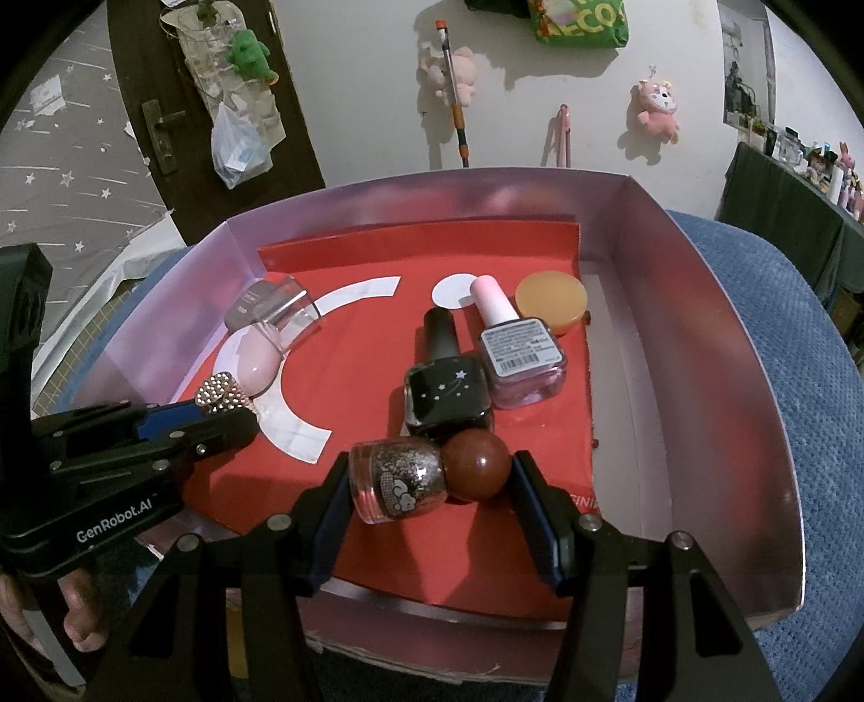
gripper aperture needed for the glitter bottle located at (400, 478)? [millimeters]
31 mm
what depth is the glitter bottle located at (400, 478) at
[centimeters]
10.2 cm
